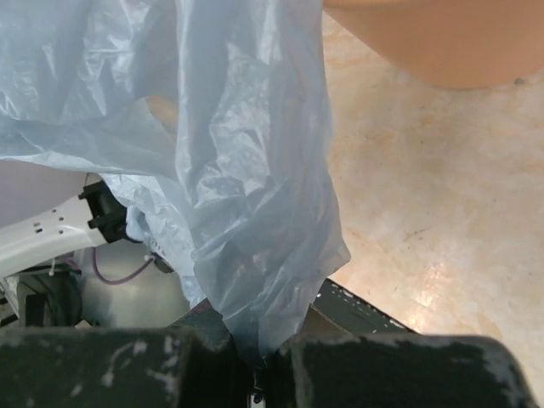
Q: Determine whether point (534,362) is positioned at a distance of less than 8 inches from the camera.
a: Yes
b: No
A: b
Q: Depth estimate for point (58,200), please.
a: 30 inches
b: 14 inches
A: a
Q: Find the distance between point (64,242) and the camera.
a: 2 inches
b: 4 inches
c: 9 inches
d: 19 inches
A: d
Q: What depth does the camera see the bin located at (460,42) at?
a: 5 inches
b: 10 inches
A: b
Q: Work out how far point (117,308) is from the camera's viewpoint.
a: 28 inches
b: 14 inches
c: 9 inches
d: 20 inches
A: a
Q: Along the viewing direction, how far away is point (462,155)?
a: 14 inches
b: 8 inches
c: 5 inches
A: a
